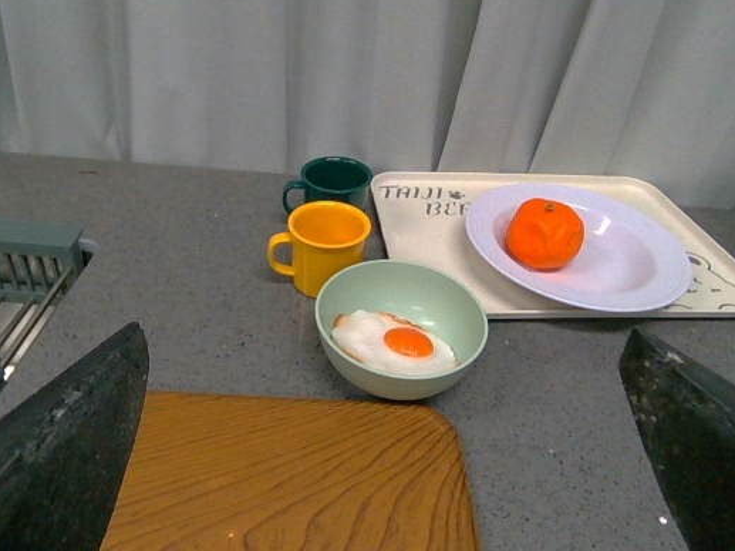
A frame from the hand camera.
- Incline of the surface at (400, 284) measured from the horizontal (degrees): 63
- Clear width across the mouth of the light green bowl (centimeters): 12.7
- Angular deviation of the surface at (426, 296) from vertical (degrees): 27
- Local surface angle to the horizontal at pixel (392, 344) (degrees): 1
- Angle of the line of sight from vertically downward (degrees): 54
